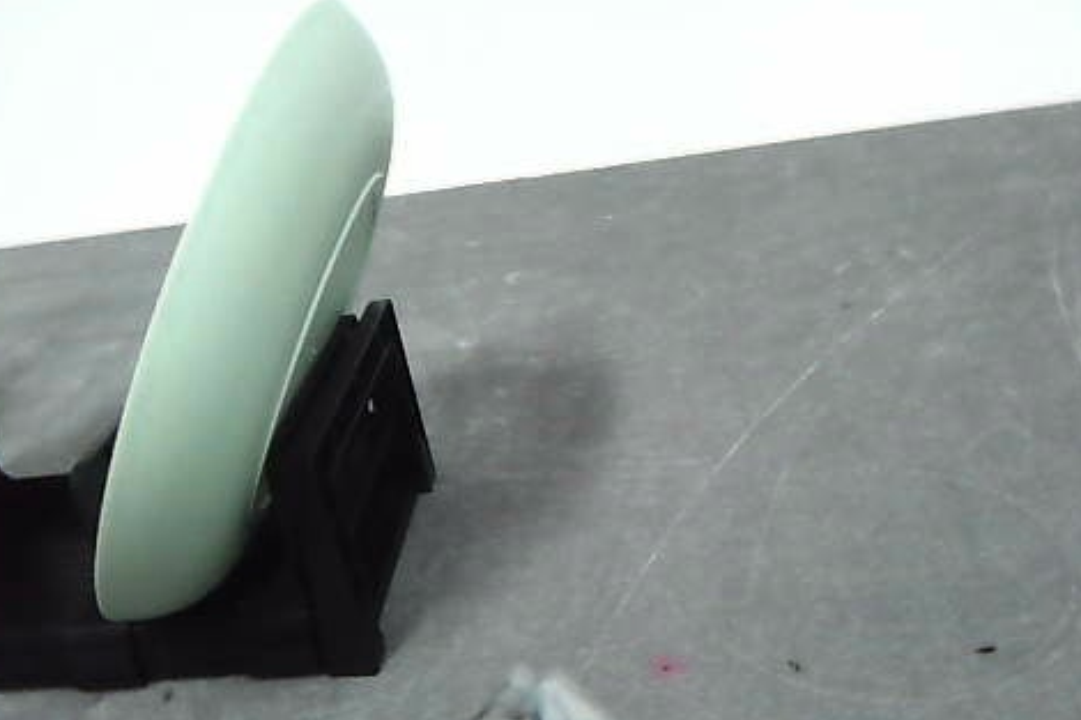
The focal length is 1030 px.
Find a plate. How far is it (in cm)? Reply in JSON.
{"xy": [277, 238], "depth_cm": 24.2}
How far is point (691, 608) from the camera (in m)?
0.327
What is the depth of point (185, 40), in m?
0.709
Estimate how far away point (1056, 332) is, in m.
0.434
